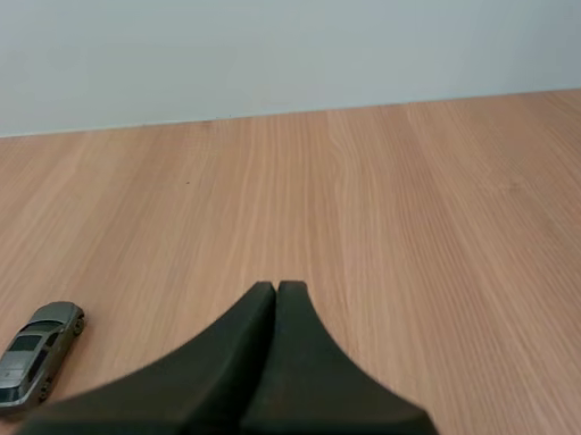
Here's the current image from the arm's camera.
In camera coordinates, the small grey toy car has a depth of 8.6 inches.
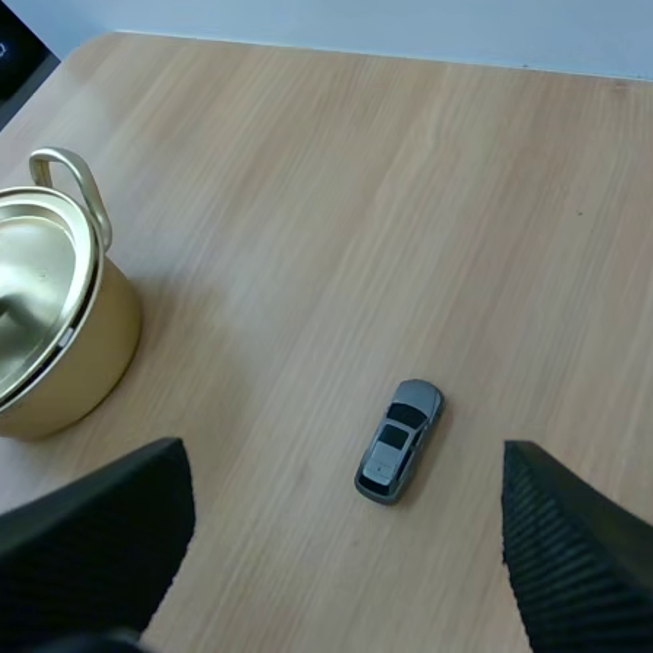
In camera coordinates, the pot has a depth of 12.7 inches.
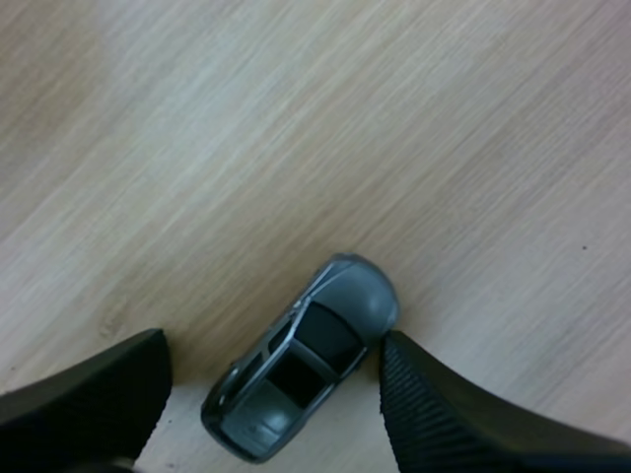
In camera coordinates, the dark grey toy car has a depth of 4.1 inches.
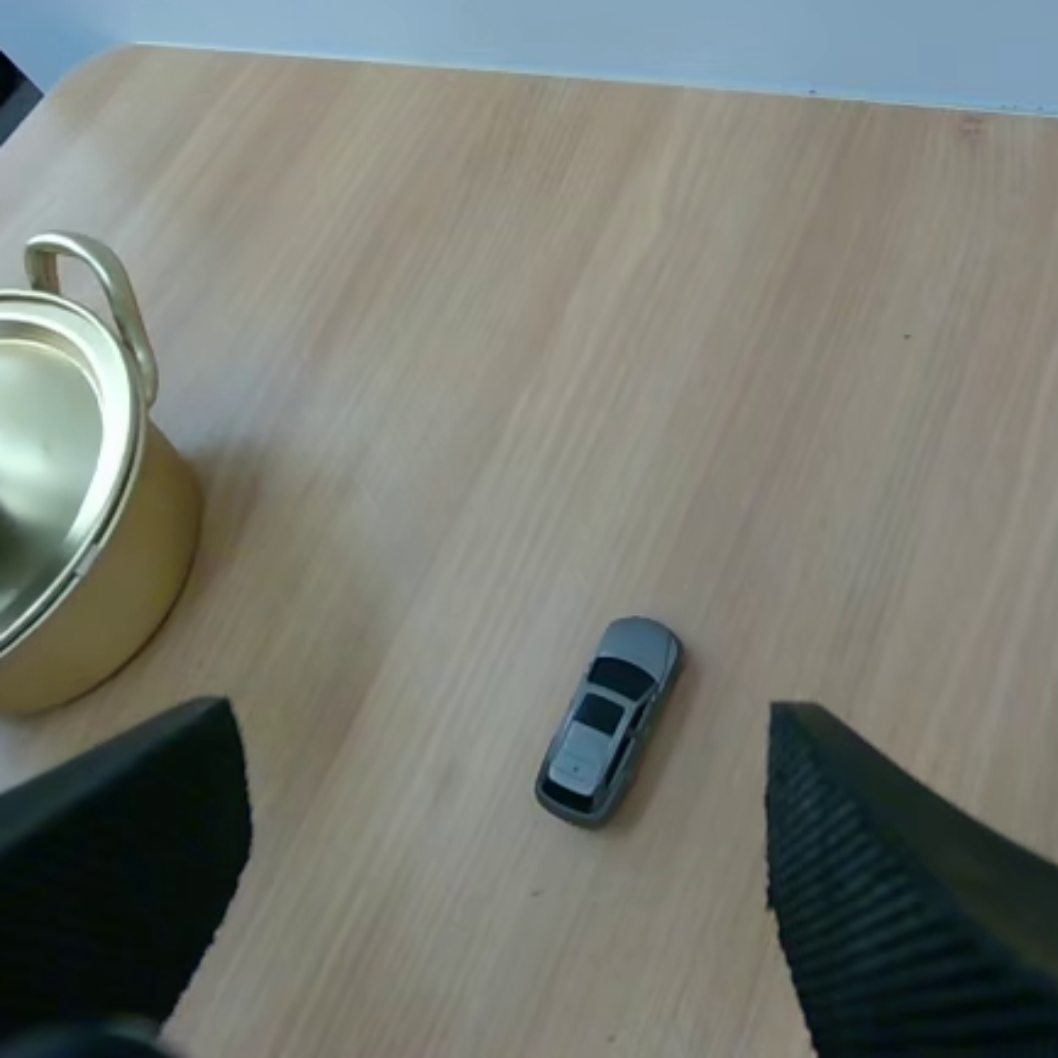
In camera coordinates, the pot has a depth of 12.7 inches.
